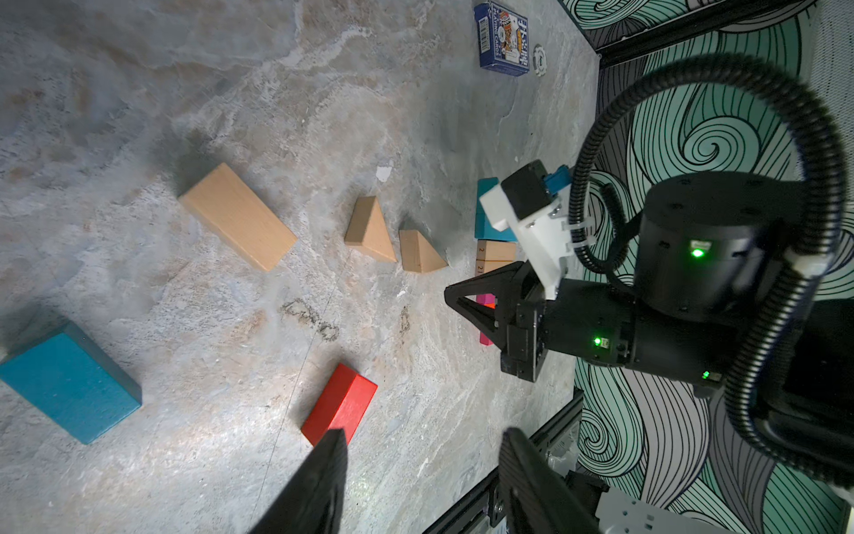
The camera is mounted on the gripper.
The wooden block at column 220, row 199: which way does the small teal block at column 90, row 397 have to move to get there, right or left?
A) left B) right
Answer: B)
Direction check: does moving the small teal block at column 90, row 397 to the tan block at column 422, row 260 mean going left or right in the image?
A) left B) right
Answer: B)
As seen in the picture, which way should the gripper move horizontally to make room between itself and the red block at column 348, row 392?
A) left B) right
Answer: B)
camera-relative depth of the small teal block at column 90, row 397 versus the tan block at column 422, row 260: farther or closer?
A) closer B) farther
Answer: A)
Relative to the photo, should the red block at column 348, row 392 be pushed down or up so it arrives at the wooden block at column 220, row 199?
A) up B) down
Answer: A)
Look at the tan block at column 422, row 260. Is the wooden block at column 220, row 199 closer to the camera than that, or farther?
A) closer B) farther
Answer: A)
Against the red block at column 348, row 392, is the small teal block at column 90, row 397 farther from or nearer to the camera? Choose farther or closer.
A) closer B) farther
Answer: A)
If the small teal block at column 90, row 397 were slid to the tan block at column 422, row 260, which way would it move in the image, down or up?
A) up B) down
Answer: A)
